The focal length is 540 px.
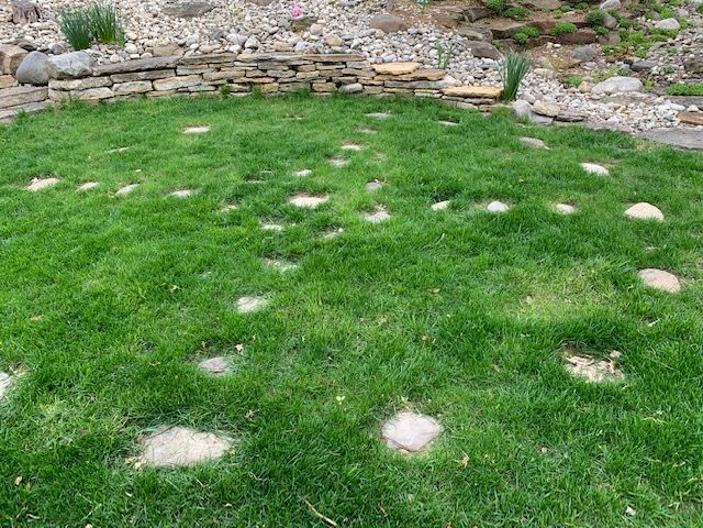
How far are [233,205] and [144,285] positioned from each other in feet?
3.69

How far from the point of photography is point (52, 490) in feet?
5.48

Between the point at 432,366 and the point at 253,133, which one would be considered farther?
the point at 253,133

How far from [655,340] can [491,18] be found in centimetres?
704

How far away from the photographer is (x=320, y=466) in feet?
5.72

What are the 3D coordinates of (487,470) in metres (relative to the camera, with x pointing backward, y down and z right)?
(-1.72, 0.66, 0.43)

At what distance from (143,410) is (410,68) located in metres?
5.23

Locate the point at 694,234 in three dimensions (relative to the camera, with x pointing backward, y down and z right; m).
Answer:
(-3.13, -0.17, 1.99)

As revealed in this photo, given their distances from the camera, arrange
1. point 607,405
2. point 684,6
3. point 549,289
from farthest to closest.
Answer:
point 684,6 → point 549,289 → point 607,405

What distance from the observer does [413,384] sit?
6.81 feet

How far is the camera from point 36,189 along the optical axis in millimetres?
4000

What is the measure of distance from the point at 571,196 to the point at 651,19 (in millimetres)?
6672

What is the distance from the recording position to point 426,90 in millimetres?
6172

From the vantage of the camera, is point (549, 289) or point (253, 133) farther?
point (253, 133)

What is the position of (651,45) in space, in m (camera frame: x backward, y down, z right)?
(-7.69, -3.10, 4.27)

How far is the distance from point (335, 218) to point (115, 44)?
4962 mm

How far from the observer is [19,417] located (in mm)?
1938

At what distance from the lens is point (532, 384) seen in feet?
6.75

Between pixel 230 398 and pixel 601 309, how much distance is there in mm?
1668

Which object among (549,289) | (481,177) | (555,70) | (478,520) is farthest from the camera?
(555,70)

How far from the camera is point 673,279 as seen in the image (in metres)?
2.70

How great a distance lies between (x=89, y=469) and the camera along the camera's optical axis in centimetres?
173
